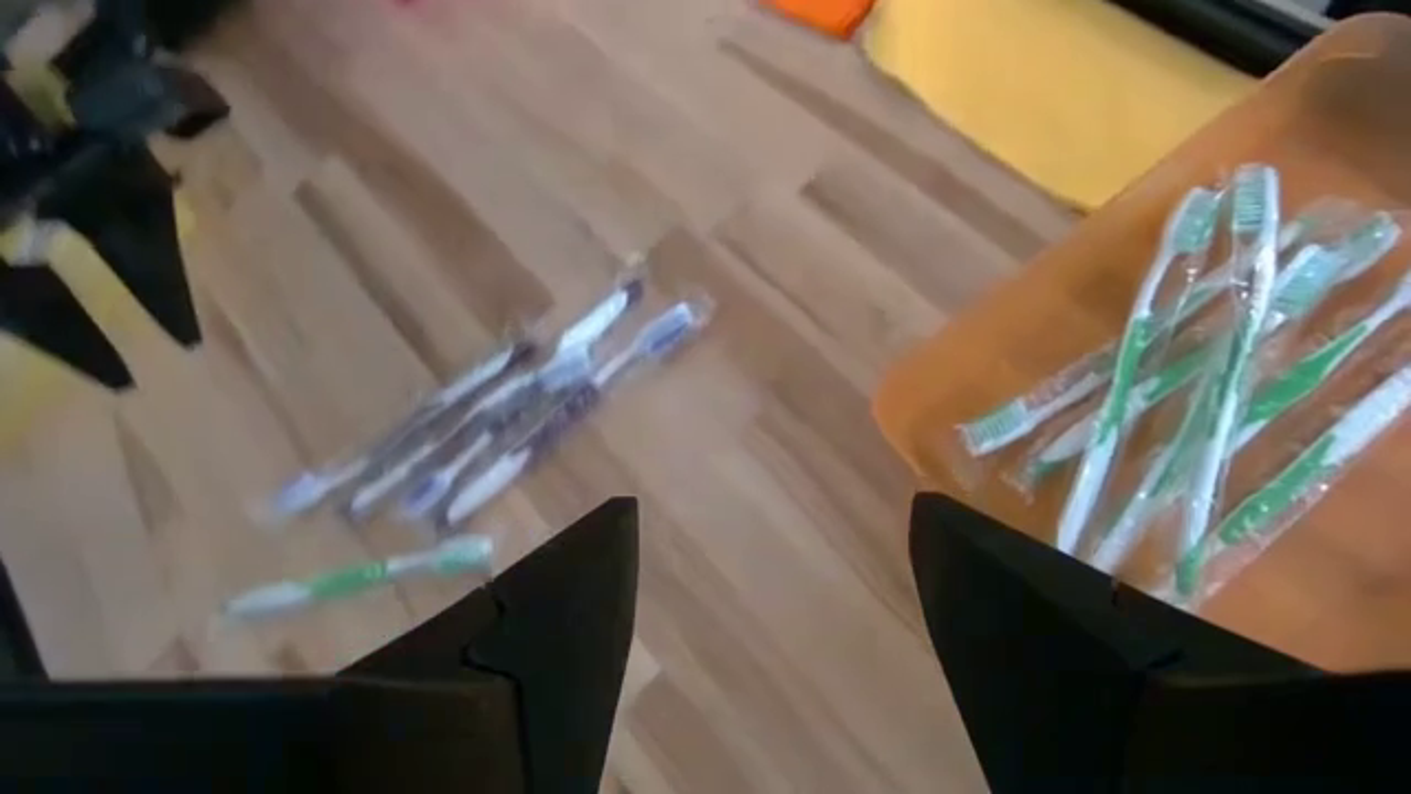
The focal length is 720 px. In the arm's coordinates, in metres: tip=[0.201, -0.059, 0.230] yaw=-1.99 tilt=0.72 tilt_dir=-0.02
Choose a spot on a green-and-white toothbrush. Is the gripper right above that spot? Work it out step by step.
Green-and-white toothbrush: pixel (1257, 519)
Where the gripper would land: (911, 581)
Gap right in the image ~ 0.142 m
Gap up in the image ~ 0.023 m
Image right, in the arm's axes = (cos(yaw), sin(yaw)) = (cos(-1.99), sin(-1.99)) = (-0.407, -0.913)
Image up, in the arm's axes = (-sin(yaw), cos(yaw)) = (0.913, -0.407)
Move = gap right * image right + gap up * image up = 0.142 * (-0.407, -0.913) + 0.023 * (0.913, -0.407) = (-0.037, -0.139) m
New position = tip + move = (0.201, -0.059) + (-0.037, -0.139) = (0.164, -0.198) m
Distance to move = sqrt((-0.037)**2 + (-0.139)**2) = 0.144 m
Lined up (within 0.02 m)? 0.144 >= 0.02, so no
